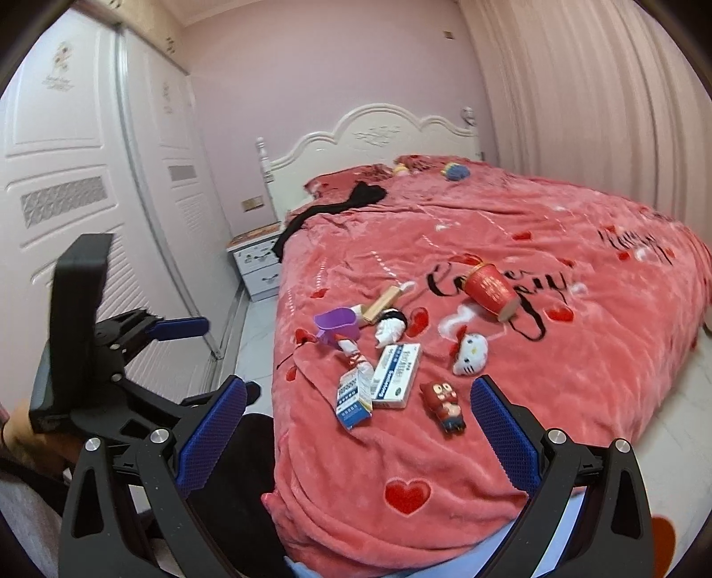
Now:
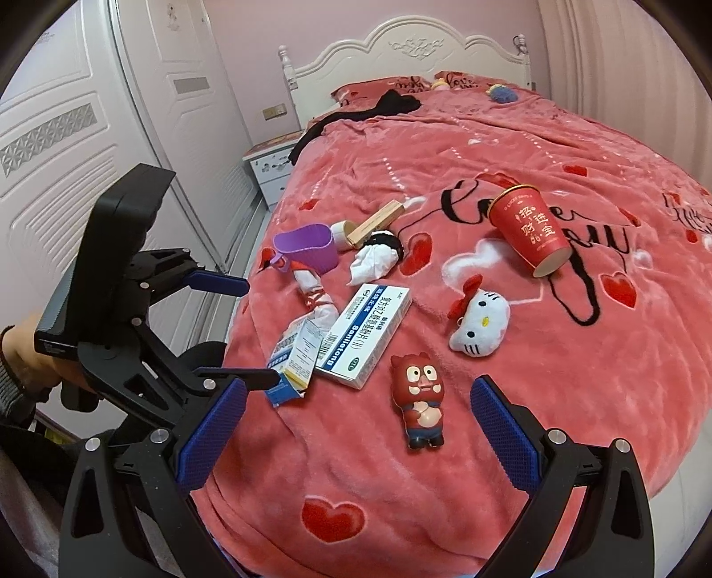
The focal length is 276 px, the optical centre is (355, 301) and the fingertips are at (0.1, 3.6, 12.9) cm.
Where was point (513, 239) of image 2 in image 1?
[481, 300]
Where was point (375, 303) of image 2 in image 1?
[400, 356]
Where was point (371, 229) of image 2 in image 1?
[381, 308]
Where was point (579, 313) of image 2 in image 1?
[532, 335]
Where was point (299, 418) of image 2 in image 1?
[369, 431]
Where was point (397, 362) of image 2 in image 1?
[424, 386]
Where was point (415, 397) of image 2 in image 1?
[442, 400]
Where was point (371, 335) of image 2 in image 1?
[404, 374]
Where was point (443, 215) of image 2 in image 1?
[431, 292]
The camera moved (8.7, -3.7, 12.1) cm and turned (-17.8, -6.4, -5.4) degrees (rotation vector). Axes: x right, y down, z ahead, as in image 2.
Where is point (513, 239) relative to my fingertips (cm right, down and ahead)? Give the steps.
Match in image 1: (481, 300)
Lens distortion: too large to triangulate
Depth ~ 23.1 cm
Right of the camera ~ 15.4 cm
Down from the camera ~ -6.0 cm
Offset = (right, down, depth) - fingertips = (15.4, -6.0, 23.1) - (0.1, 3.6, 12.9) = (15.3, -9.6, 10.2) cm
Between the fingers? no
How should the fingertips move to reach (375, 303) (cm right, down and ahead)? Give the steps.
Match in image 1: (400, 356)
Lens distortion: small
With the camera's turn undone = (400, 356) rotated by (17.8, 6.4, 5.4) degrees = (430, 275)
Parallax in x = 430 - 375 = 55 px
Pixels from centre = 430 - 355 = 75 px
Depth = (focal length * move right - pixels from centre * move ahead) / parallax = (276 * 8.7 - 75 * 12.1) / 55 = (2401.2 - 907.5) / 55 = 1493.7 / 55 = 27.2 cm
Right of the camera = (x - centre x) * depth / focal length = (375 - 355) * 27.2 / 276 = 2.0 cm
Down from the camera = (y - centre y) * depth / focal length = (303 - 301) * 27.2 / 276 = 0.2 cm
Offset = (right, down, depth) - fingertips = (2.0, 0.2, 27.2) - (0.1, 3.6, 12.9) = (1.9, -3.4, 14.3) cm
Between the fingers? no
